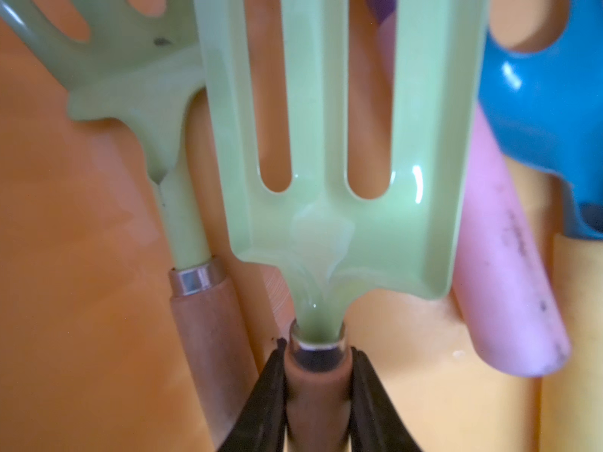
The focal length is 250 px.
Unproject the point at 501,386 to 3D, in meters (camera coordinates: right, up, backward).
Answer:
(0.082, -0.061, -0.099)

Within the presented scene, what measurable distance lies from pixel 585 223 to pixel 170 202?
134mm

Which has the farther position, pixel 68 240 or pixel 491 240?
pixel 68 240

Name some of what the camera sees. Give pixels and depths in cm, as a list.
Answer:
- pale green wooden-handled hand rake [325, 234]: 7.4 cm

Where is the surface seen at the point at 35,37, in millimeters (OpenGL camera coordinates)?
(-85, 57, -85)

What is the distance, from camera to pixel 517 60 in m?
0.07

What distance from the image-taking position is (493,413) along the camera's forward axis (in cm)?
10.2

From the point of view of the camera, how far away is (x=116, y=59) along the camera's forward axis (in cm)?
8.6

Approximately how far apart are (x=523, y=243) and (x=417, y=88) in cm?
5.0

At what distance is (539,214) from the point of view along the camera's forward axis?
8.0 cm

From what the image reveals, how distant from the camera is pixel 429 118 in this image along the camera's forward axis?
0.06 metres

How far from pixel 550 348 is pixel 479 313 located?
0.02 metres

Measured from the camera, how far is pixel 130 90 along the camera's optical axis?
8.8cm

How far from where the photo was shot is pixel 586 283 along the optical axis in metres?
0.07

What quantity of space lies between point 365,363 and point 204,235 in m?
0.07

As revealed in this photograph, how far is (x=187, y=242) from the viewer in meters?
0.10

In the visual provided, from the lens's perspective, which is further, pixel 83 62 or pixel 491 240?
pixel 83 62

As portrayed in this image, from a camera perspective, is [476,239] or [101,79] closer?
[476,239]
